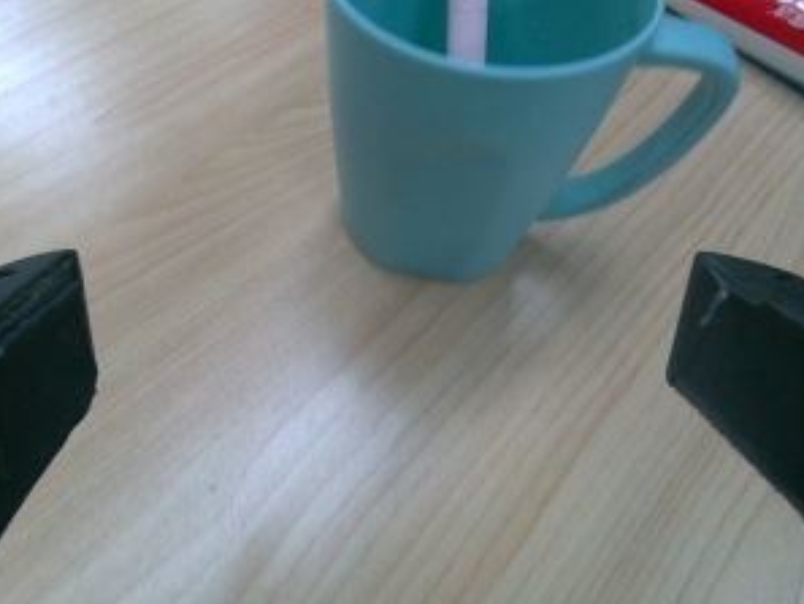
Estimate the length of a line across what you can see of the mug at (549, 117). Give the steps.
Actual size ~ 11.1 cm
Endpoints: (334, 117), (718, 117)
Size in pixels = 718 - 334 = 384 px
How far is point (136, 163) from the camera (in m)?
0.248
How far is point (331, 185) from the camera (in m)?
0.245
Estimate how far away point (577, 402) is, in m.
0.196
